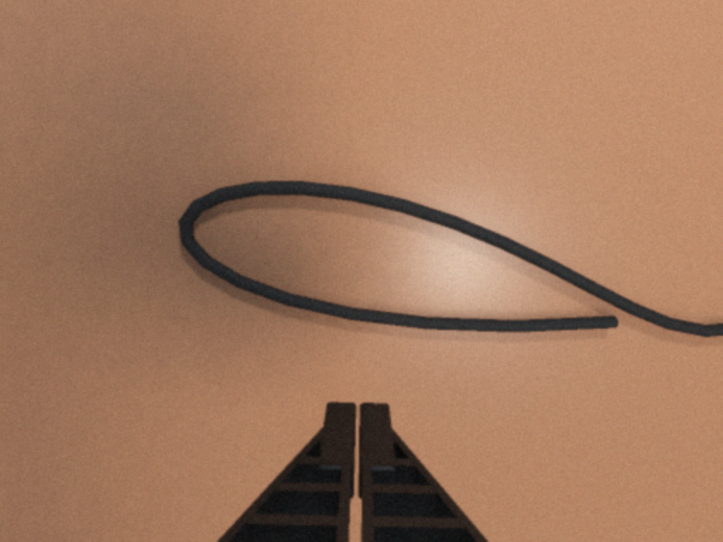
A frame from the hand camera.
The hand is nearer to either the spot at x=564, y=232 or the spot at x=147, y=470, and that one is the spot at x=564, y=232.
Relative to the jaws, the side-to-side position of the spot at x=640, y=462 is 0.147 meters to the right.
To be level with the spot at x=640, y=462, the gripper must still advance 0.072 meters.
